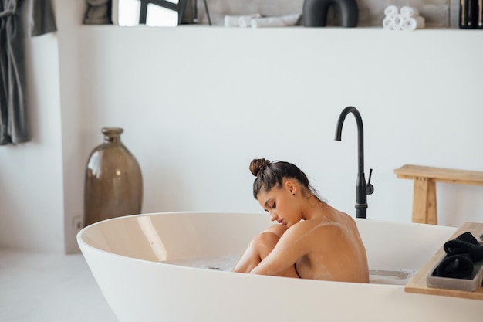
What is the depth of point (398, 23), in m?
3.990
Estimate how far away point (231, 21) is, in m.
4.434
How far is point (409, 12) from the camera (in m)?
3.973
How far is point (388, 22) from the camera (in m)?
4.016
